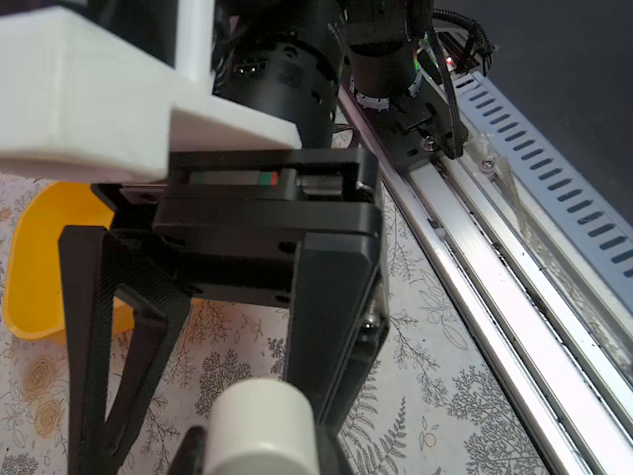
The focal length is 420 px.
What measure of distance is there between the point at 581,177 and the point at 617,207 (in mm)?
32

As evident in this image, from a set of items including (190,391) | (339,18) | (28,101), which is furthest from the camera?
(190,391)

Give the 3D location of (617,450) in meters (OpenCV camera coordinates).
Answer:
(0.175, 0.116, 0.286)

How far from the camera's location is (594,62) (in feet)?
1.350

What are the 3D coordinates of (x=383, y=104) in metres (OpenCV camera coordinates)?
(0.062, -0.122, 0.417)

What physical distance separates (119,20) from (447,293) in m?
0.327

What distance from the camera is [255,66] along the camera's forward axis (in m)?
0.161

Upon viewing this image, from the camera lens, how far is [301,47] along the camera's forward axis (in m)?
0.168

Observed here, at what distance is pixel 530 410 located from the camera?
0.992 ft

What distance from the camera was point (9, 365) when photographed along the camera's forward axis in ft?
1.302

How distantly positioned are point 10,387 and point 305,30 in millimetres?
423

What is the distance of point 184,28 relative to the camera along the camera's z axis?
82 mm

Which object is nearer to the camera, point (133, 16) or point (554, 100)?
point (133, 16)

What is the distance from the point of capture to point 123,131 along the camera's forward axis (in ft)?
0.222

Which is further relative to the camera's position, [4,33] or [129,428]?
[129,428]

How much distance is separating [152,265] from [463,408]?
0.794 ft

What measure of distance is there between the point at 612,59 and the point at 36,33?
482 millimetres

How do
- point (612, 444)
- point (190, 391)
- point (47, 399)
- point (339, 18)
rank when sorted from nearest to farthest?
point (339, 18)
point (612, 444)
point (190, 391)
point (47, 399)

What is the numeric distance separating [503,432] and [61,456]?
1.122 ft

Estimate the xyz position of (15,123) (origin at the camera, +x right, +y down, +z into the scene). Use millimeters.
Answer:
(-46, -16, 58)

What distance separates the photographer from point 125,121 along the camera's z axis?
2.68 inches

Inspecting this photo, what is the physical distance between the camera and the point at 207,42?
3.46 inches

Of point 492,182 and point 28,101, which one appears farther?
point 492,182
